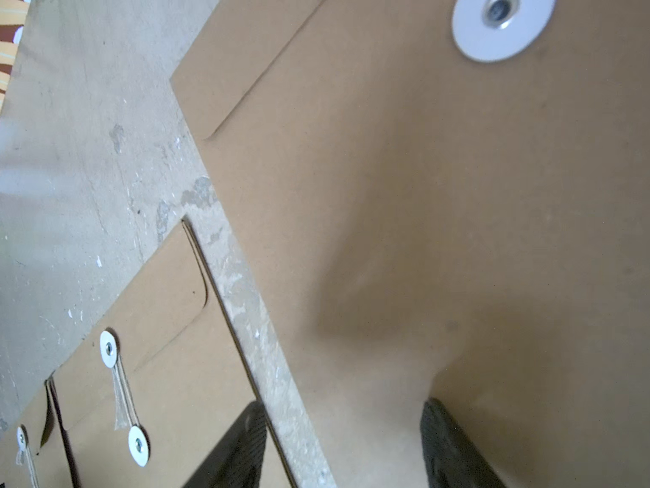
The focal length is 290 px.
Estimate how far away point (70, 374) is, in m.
0.242
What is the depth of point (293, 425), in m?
0.126
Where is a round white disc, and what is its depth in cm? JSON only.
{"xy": [107, 340], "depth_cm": 20.4}
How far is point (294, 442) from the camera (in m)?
0.127
